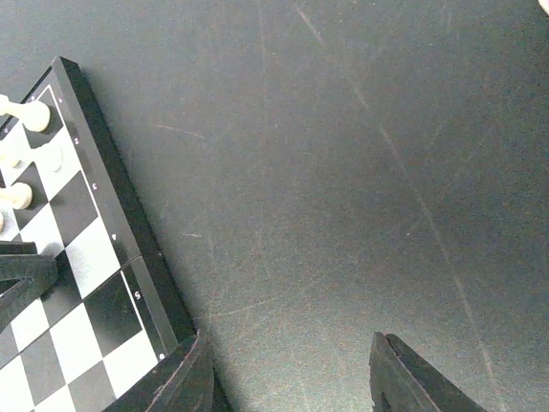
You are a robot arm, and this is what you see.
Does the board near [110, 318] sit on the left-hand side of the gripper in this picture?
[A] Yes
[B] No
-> A
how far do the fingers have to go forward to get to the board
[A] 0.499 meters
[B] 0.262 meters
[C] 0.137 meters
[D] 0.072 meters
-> D
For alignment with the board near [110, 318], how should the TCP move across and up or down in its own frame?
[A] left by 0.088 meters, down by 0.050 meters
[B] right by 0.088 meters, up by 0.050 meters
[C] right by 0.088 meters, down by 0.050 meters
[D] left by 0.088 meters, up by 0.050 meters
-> A
